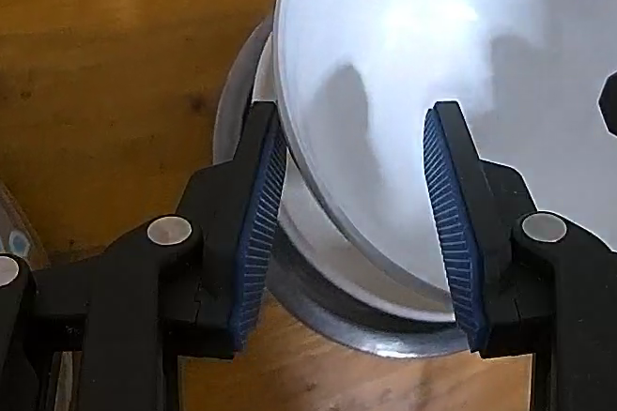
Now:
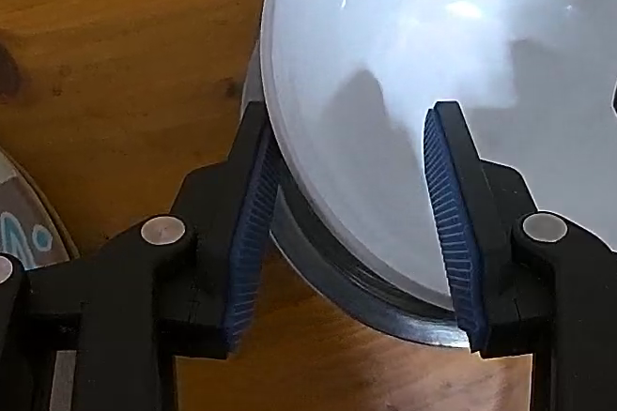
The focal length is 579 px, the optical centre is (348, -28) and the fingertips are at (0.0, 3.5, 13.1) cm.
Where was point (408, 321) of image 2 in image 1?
[353, 330]
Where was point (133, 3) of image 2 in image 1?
[105, 12]
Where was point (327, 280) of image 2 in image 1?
[284, 288]
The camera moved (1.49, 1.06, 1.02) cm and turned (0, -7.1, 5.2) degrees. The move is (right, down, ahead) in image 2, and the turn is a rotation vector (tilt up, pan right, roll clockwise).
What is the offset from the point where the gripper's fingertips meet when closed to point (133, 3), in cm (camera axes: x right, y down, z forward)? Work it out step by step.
Match in image 1: (105, 12)
Lens distortion: too large to triangulate
Depth by eye ≈ 19.9 cm
Right of the camera ≈ -7.8 cm
Down from the camera ≈ 1.1 cm
Offset = (right, down, depth) - fingertips = (-7.8, 1.1, 19.9) - (0.0, 3.5, 13.1) = (-7.8, -2.4, 6.8) cm
Is that point where the fingertips would close? no
